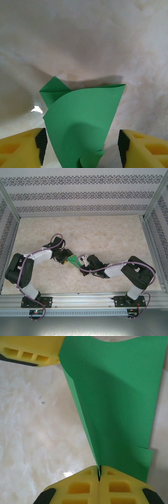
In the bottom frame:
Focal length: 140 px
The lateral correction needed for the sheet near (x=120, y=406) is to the right.
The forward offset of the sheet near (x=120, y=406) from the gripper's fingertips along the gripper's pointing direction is 0.041 m.
